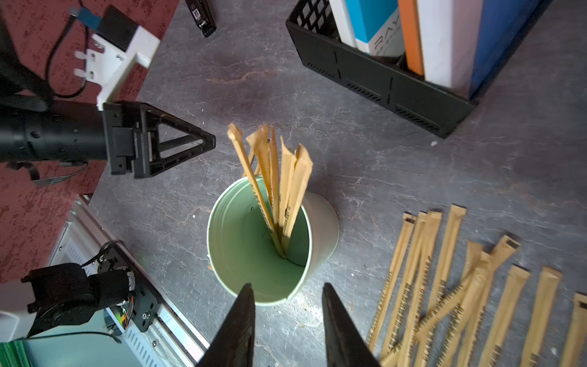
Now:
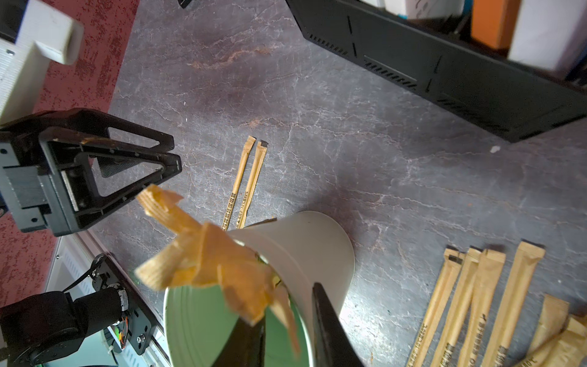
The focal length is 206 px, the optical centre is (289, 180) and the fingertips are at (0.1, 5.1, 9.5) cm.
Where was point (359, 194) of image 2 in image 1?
[342, 177]
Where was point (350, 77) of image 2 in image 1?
[336, 94]
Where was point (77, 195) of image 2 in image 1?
[152, 151]
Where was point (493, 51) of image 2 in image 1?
[419, 76]
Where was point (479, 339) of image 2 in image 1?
[426, 274]
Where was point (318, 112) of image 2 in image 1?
[312, 118]
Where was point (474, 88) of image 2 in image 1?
[413, 99]
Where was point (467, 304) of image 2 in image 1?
[418, 252]
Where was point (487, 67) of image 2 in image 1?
[418, 86]
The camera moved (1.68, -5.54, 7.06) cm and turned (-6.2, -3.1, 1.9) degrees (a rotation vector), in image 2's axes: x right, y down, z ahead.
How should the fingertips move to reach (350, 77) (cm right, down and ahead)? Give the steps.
Same point in image 1: (336, 94)
Lens distortion: small, but non-square pixels can throw off triangulation
Depth by eye ≈ 24.9 cm
Right of the camera ≈ 7.3 cm
Down from the camera ≈ -11.5 cm
From the fingertips = (right, down, depth) − fingertips = (7.3, -11.5, 24.9) − (0.1, 5.1, 9.5) = (7.2, -16.6, 15.4) cm
Between the fingers? no
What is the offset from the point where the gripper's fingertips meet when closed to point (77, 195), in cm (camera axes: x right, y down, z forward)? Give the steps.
Same point in image 1: (152, 151)
Lens distortion: small
Without the rotation = (152, 151) rotated by (6.2, 3.1, -1.9) degrees = (164, 134)
Shift in x = 164 − 77 = 87 px
Pixels from centre = 164 − 289 = -125 px
Depth = (focal length × move right − pixels from centre × move ahead) / shift = (206 × 1.68 − (-125) × 7.06) / 87 = (346.08 − (-882.5)) / 87 = 1228.58 / 87 = 14.1 cm
Right of the camera = (x − centre x) × depth / focal length = (77 − 289) × 14.1 / 206 = -14.5 cm
Down from the camera = (y − centre y) × depth / focal length = (195 − 180) × 14.1 / 206 = 1.0 cm
From the fingertips = (right, down, depth) − fingertips = (-14.5, 1.0, 14.1) − (0.1, 5.1, 9.5) = (-14.6, -4.1, 4.6) cm
Between the fingers? no
